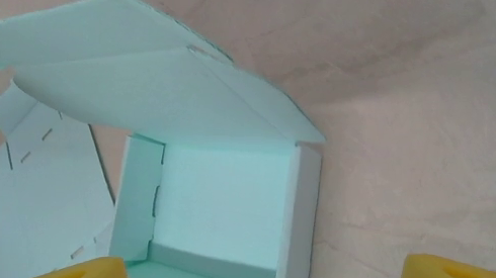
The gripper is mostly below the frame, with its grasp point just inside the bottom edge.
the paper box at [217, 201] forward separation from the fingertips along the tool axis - 0.184m
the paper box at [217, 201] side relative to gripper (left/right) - left
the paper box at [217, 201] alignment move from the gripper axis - left: 0.033m / down: 0.116m
